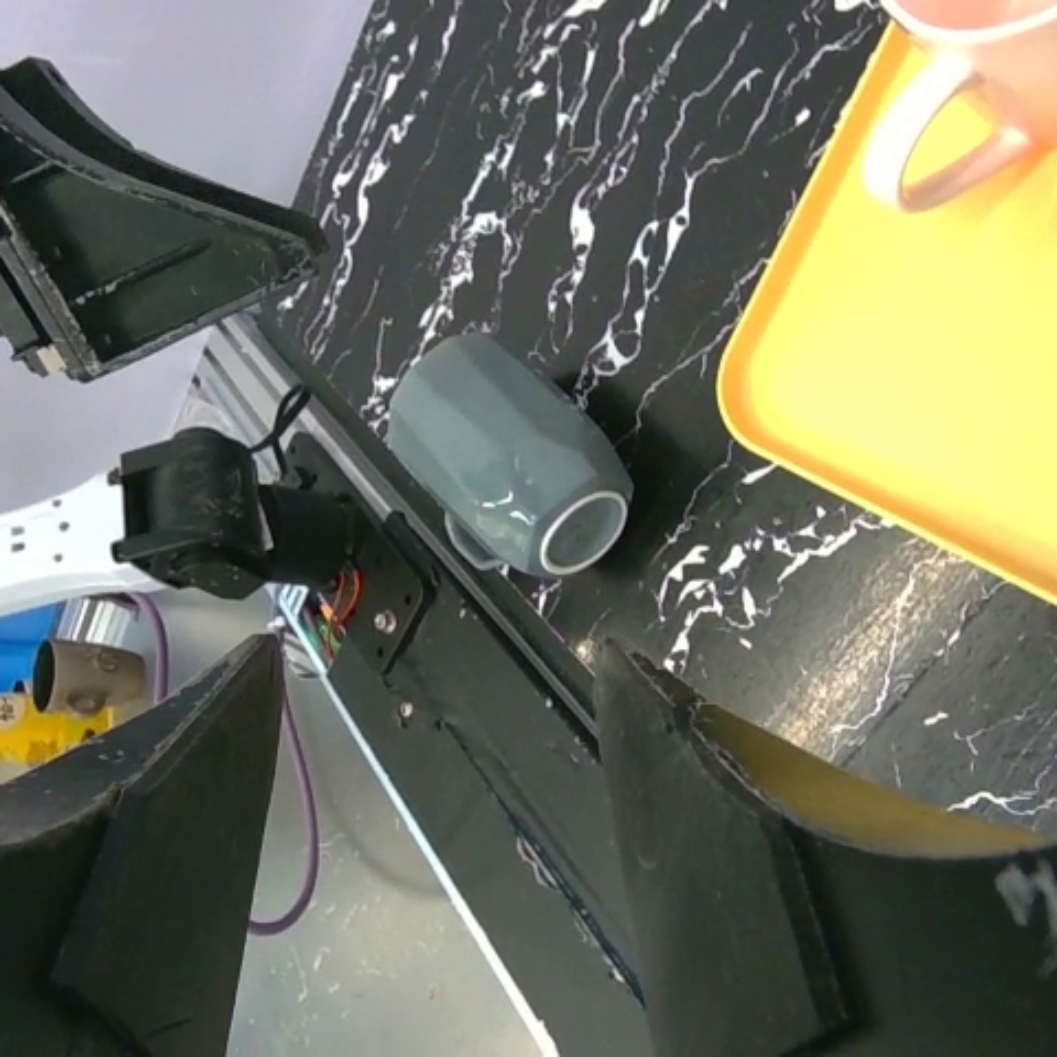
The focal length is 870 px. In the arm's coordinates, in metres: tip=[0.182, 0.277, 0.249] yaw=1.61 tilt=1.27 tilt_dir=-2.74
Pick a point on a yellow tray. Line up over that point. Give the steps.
Yellow tray: pixel (939, 364)
Spot straight below the gripper: (951, 692)
Gap right in the picture ≈ 0.014 m
Gap up in the picture ≈ 0.117 m
Picture right, in the arm's axes = (cos(yaw), sin(yaw)) = (cos(1.61), sin(1.61)) = (-0.039, 0.999)
Picture up, in the arm's axes = (-sin(yaw), cos(yaw)) = (-0.999, -0.039)
Move = gap right * picture right + gap up * picture up = 0.014 * (-0.039, 0.999) + 0.117 * (-0.999, -0.039) = (-0.117, 0.009) m
Goal = tip + move = (0.182, 0.277) + (-0.117, 0.009) = (0.065, 0.286) m
Length of the move = sqrt((-0.117)^2 + 0.009^2) = 0.117 m
Already lined up (within 0.02 m)? 0.117 >= 0.02, so no
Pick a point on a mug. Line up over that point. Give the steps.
Mug: pixel (529, 483)
Spot straight below the gripper: (951, 692)
Gap right in the picture ≈ -0.130 m
Gap up in the picture ≈ 0.093 m
Picture right, in the arm's axes = (cos(yaw), sin(yaw)) = (cos(1.61), sin(1.61)) = (-0.039, 0.999)
Picture up, in the arm's axes = (-sin(yaw), cos(yaw)) = (-0.999, -0.039)
Move = gap right * picture right + gap up * picture up = -0.130 * (-0.039, 0.999) + 0.093 * (-0.999, -0.039) = (-0.088, -0.133) m
Goal = tip + move = (0.182, 0.277) + (-0.088, -0.133) = (0.094, 0.144) m
Length of the move = sqrt((-0.088)^2 + (-0.133)^2) = 0.159 m
Already lined up (within 0.02 m)? 0.159 >= 0.02, so no
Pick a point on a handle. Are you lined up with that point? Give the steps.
Handle: pixel (950, 75)
Spot straight below the gripper: (951, 692)
Gap right in the picture ≈ 0.053 m
Gap up in the picture ≈ 0.169 m
Picture right, in the arm's axes = (cos(yaw), sin(yaw)) = (cos(1.61), sin(1.61)) = (-0.039, 0.999)
Picture up, in the arm's axes = (-sin(yaw), cos(yaw)) = (-0.999, -0.039)
Move = gap right * picture right + gap up * picture up = 0.053 * (-0.039, 0.999) + 0.169 * (-0.999, -0.039) = (-0.171, 0.046) m
Goal = tip + move = (0.182, 0.277) + (-0.171, 0.046) = (0.011, 0.323) m
Length of the move = sqrt((-0.171)^2 + 0.046^2) = 0.177 m
Lined up (within 0.02 m)? 0.177 >= 0.02, so no
